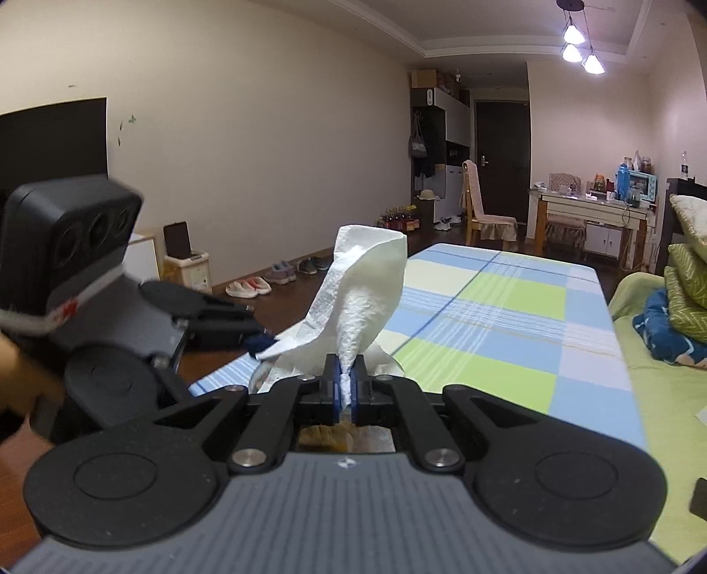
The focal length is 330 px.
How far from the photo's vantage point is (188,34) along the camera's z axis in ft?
5.595

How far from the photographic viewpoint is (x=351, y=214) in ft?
11.720

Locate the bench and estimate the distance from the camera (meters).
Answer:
(508, 309), 0.460 meters

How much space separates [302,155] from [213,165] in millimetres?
942

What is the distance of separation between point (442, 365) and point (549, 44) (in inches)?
180.18

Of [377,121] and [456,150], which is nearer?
[377,121]

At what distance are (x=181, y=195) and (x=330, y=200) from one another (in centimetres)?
158.8

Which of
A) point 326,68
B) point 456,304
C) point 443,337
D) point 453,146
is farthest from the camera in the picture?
point 453,146

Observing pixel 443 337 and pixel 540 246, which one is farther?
pixel 540 246

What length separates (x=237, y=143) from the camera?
2317 mm

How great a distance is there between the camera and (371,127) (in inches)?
140.62

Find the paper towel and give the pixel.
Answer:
(367,287)

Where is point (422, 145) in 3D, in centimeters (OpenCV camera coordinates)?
(112.7, -197.8, 428.5)

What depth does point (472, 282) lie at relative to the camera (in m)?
0.577

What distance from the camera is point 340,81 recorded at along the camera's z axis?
9.946ft

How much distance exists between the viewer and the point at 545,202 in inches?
88.79

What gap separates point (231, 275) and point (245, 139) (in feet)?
3.586

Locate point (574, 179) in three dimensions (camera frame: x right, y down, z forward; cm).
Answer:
(271.0, -123.9, 305.2)

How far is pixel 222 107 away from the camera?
6.986ft
